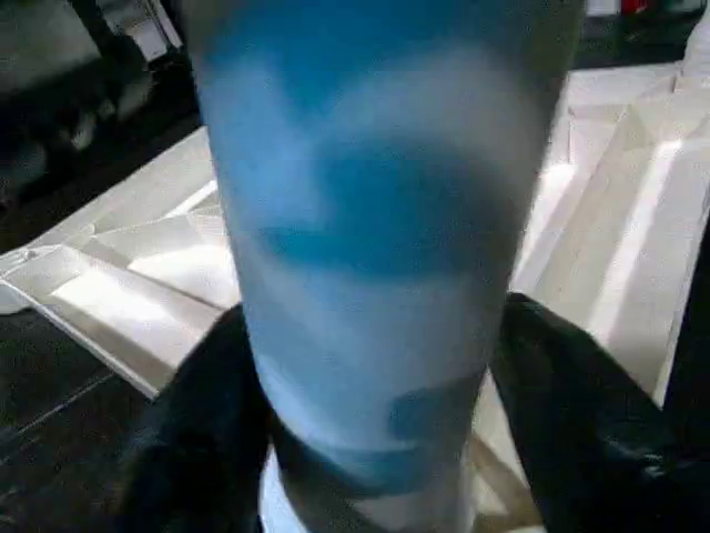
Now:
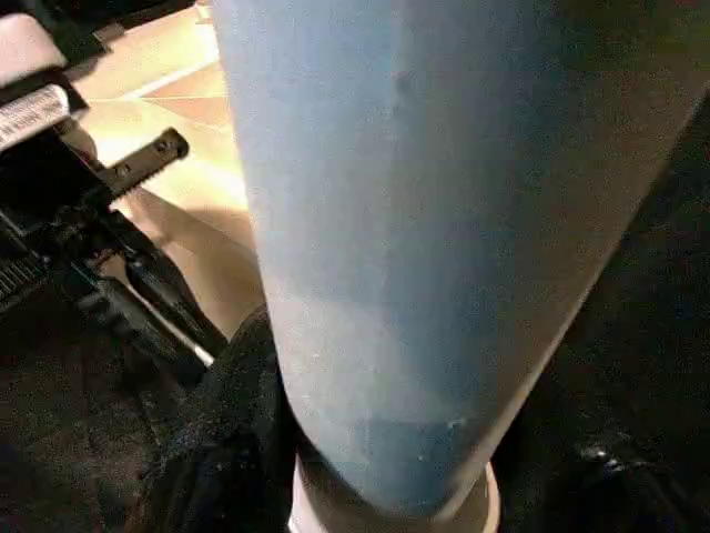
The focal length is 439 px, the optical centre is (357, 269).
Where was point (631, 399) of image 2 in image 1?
out of view
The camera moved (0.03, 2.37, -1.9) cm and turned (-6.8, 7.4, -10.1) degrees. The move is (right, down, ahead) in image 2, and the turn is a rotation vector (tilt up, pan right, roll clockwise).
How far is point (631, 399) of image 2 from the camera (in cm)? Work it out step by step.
Same point in image 1: out of view, so can't triangulate
Depth by eye ≈ 19.2 cm
